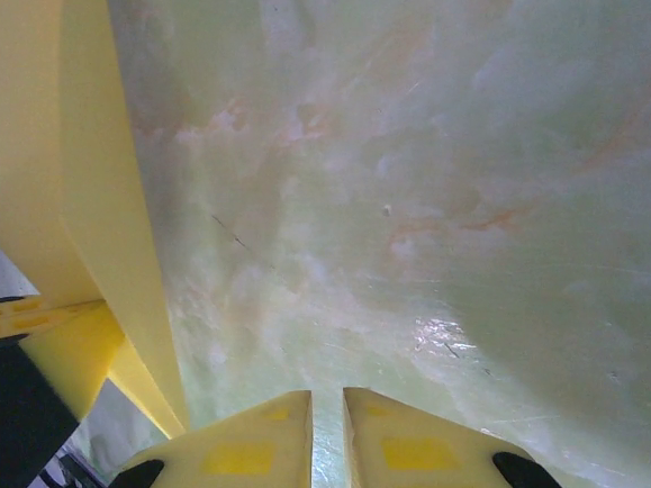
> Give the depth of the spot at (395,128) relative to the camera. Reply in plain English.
In camera coordinates, the spot at (395,128) has a depth of 9.8 centimeters.
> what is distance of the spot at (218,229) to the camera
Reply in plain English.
The spot at (218,229) lies at roughly 15.6 centimeters from the camera.
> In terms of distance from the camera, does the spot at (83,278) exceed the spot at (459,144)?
Yes.
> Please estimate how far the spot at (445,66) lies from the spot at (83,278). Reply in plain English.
As the crow flies, the spot at (445,66) to the spot at (83,278) is 13.6 centimeters.
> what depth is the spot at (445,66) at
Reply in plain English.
Along the camera's viewing axis, the spot at (445,66) is 8.6 centimeters out.
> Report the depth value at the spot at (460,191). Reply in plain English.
The distance from the camera to the spot at (460,191) is 9.2 centimeters.
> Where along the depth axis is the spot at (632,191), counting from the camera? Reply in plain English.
The spot at (632,191) sits 7.2 centimeters from the camera.
